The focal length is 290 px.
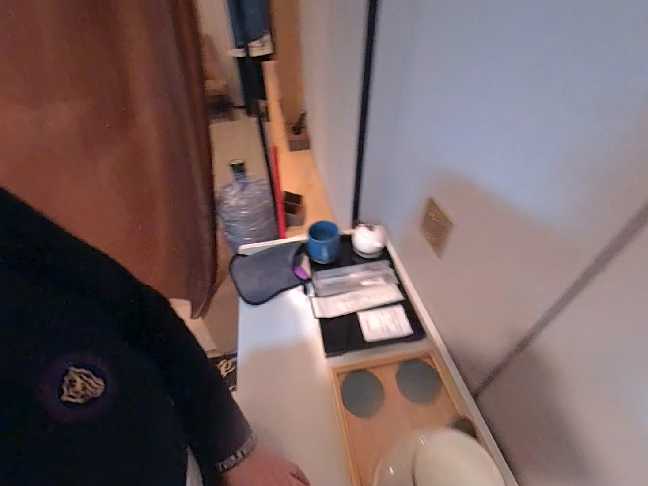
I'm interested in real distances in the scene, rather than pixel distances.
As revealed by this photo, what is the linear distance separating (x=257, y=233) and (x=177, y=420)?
24.75 inches

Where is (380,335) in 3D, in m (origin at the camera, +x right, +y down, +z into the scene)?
(0.109, 0.178, 0.559)

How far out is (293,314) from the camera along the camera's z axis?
0.610 meters

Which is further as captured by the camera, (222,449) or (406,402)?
(406,402)

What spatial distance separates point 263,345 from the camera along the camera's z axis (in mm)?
573

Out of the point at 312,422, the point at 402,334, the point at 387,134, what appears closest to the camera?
the point at 312,422

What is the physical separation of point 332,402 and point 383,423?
88mm

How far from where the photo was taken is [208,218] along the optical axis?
93.3 centimetres

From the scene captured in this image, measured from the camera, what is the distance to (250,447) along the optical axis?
37.4 cm

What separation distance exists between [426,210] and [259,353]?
41.3 centimetres

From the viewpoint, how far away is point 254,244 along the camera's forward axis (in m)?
0.715

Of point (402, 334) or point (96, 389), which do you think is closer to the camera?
point (96, 389)

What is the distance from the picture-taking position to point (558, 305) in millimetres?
311

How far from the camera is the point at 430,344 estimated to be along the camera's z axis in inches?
21.74

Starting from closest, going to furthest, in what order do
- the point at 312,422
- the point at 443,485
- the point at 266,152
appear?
1. the point at 443,485
2. the point at 312,422
3. the point at 266,152

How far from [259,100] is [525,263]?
643 mm

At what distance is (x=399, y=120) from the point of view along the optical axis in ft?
2.134

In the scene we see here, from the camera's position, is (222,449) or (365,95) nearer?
(222,449)

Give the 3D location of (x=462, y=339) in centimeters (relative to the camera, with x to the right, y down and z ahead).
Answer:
(23.8, 16.5, 49.8)

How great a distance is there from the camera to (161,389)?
0.352m

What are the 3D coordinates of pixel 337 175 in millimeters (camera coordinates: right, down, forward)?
(52, -258, 1112)

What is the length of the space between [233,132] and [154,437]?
72.5 cm

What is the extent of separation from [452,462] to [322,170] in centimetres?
98.2
